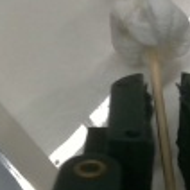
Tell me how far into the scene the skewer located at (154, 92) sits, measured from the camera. Roughly 10.2cm
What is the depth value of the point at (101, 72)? Roughly 12.4cm
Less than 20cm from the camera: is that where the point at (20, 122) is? Yep
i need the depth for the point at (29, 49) Roughly 12.8cm
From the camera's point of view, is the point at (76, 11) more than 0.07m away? Yep
